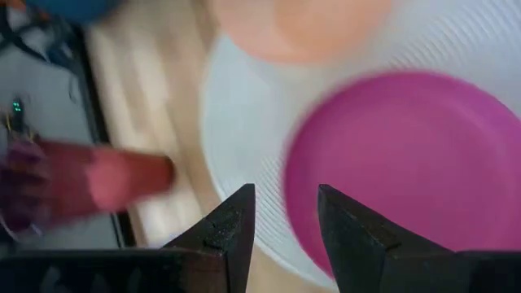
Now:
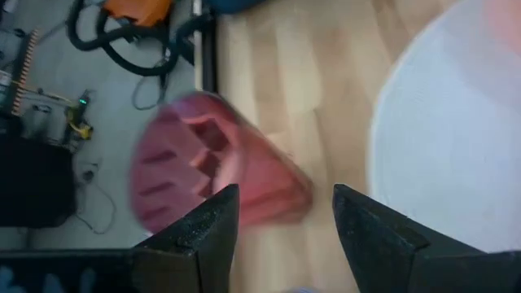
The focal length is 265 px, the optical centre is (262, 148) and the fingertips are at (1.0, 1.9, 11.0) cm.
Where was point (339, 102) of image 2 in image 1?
[180, 95]
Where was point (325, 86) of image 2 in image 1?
[169, 82]
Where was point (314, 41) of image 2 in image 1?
[157, 39]
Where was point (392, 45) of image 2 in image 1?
[205, 39]
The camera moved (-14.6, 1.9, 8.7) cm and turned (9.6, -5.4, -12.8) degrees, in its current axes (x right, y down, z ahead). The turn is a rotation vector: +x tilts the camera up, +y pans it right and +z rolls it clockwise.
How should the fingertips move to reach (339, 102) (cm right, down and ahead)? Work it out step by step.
Match in image 1: (180, 95)
Lens distortion: small
Without the rotation = (180, 95) rotated by (-9.6, 5.4, 12.8) degrees = (216, 127)
Shift in x = 216 − 339 = -123 px
Pixels from centre = 216 − 262 = -46 px
Depth = (focal length × move right − pixels from centre × move ahead) ÷ shift = (265 × (-14.6) − (-46) × 8.7) ÷ (-123) = (-3869 − (-400.2)) ÷ (-123) = -3468.8 ÷ (-123) = 28.2 cm
Right of the camera = (x − centre x) × depth ÷ focal length = (339 − 262) × 28.2 ÷ 265 = 8.2 cm
Down from the camera = (y − centre y) × depth ÷ focal length = (102 − 148) × 28.2 ÷ 265 = -4.9 cm
From the fingertips = (right, down, depth) − fingertips = (8.2, -4.9, 28.2) − (1.0, 1.9, 11.0) = (7.2, -6.8, 17.2) cm
Is that point where the fingertips would close? no
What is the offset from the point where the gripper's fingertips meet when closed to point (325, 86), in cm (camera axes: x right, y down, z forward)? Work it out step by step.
Match in image 1: (169, 82)
Lens distortion: small
Without the rotation = (169, 82) rotated by (-9.6, 5.4, 12.8) degrees = (210, 113)
Shift in x = 210 − 325 = -115 px
Pixels from centre = 210 − 262 = -52 px
Depth = (focal length × move right − pixels from centre × move ahead) ÷ shift = (265 × (-14.6) − (-52) × 8.7) ÷ (-115) = (-3869 − (-452.4)) ÷ (-115) = -3416.6 ÷ (-115) = 29.7 cm
Right of the camera = (x − centre x) × depth ÷ focal length = (325 − 262) × 29.7 ÷ 265 = 7.1 cm
Down from the camera = (y − centre y) × depth ÷ focal length = (86 − 148) × 29.7 ÷ 265 = -6.9 cm
From the fingertips = (right, down, depth) − fingertips = (7.1, -6.9, 29.7) − (1.0, 1.9, 11.0) = (6.1, -8.8, 18.7) cm
Is that point where the fingertips would close? no
